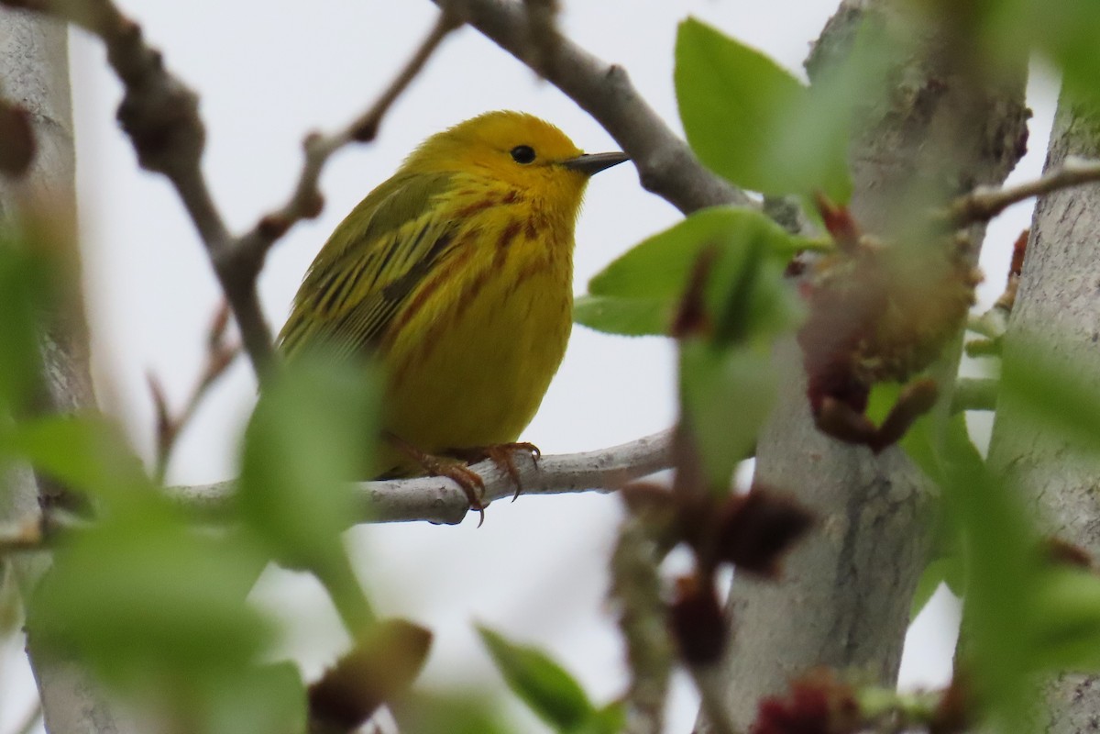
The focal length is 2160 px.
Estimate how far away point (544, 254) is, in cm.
39.4
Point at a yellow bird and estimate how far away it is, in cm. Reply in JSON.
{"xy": [455, 286], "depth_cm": 38.7}
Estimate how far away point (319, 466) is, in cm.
16.5
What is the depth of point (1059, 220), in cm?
27.5
